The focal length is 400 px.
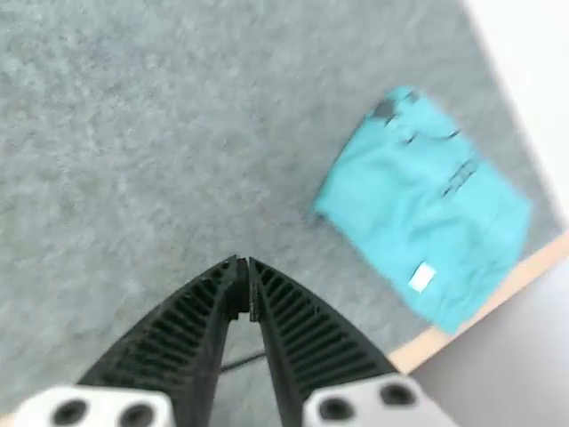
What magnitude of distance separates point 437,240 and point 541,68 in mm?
205

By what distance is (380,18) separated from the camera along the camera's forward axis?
0.370m

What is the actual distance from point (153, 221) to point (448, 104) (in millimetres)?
280

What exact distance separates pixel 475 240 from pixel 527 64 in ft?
0.624

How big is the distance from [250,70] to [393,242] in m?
0.171

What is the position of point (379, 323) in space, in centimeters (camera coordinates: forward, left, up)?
(29.6, -7.3, -8.4)

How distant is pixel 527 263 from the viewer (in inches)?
14.85

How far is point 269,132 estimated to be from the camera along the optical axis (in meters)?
0.308

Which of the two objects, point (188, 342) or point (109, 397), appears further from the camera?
point (188, 342)

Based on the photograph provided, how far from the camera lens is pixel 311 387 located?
8.2 cm

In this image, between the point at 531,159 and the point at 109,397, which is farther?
the point at 531,159

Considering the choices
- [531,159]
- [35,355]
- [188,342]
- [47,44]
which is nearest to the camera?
[188,342]

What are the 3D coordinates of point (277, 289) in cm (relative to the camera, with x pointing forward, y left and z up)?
(11.6, 0.0, -2.3)

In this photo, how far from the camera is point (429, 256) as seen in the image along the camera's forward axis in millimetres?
307

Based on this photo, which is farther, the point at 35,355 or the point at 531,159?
the point at 531,159

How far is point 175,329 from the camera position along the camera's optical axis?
97mm

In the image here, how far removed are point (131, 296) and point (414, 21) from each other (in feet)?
1.127

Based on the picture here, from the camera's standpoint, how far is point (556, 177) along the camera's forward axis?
39.3cm

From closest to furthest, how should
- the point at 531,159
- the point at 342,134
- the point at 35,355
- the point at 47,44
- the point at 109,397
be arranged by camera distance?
the point at 109,397 → the point at 35,355 → the point at 47,44 → the point at 342,134 → the point at 531,159

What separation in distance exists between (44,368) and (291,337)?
0.195 metres

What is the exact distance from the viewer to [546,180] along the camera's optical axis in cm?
39.2

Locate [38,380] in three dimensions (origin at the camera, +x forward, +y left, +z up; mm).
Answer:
(223, 133, -95)

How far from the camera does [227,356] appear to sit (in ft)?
0.845
